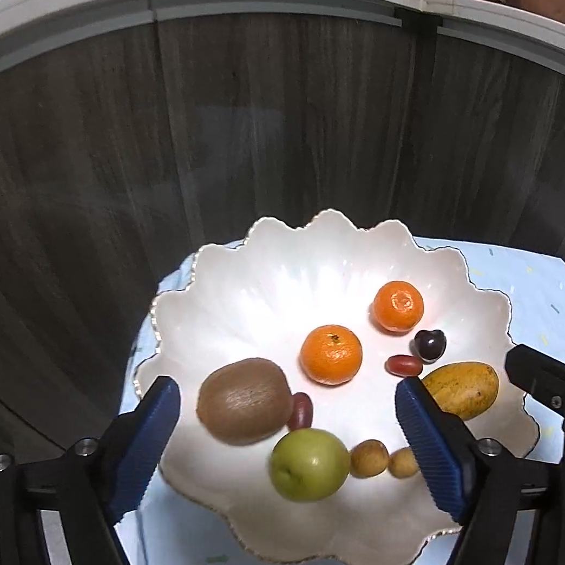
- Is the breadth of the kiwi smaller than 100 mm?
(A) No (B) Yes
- B
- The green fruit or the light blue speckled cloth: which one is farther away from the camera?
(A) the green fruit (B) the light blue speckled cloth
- B
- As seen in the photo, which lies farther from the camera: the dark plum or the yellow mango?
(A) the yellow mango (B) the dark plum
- B
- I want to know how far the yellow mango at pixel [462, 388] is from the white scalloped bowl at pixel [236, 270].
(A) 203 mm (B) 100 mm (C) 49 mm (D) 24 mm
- A
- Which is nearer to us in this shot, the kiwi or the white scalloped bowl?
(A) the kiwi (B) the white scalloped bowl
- A
